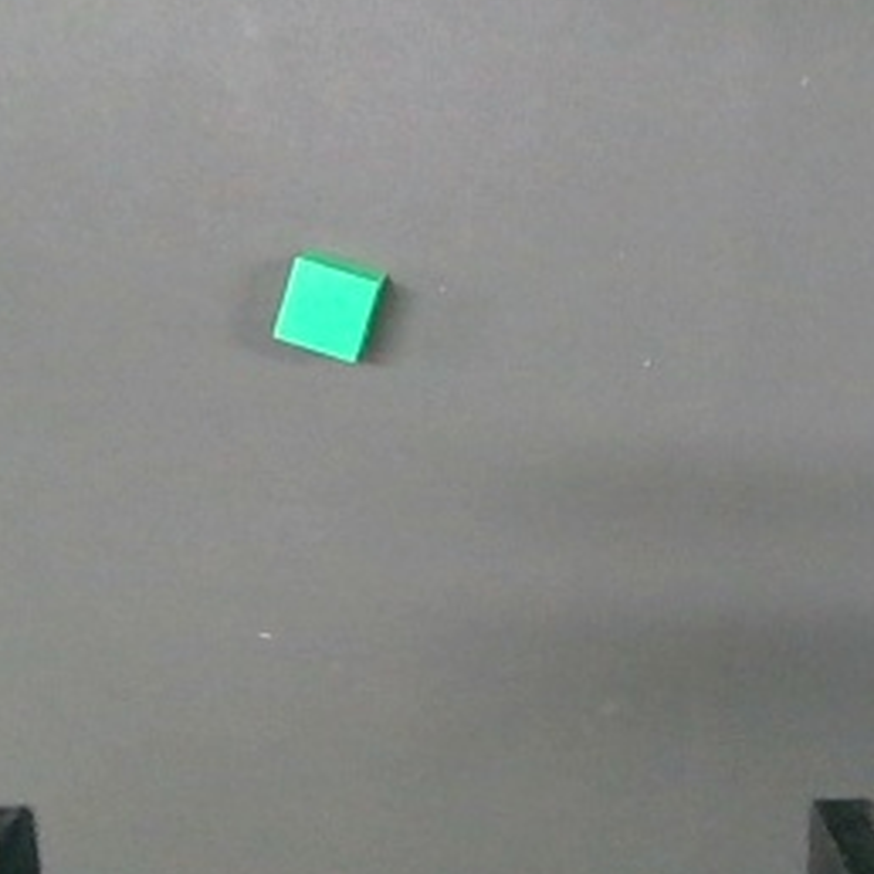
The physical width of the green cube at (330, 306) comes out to 3.9cm.
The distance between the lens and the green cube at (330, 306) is 56.2cm.
